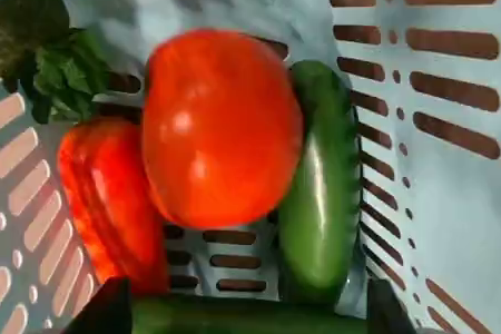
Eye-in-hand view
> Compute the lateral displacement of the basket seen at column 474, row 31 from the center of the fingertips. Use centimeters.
Right 7 cm
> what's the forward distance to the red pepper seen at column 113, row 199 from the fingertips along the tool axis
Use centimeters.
4 cm
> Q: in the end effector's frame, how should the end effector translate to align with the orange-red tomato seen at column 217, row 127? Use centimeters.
Left 1 cm / up 6 cm
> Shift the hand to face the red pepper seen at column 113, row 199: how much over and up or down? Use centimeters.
Left 7 cm / up 2 cm
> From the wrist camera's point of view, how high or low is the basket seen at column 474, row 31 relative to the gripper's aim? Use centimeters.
Up 9 cm
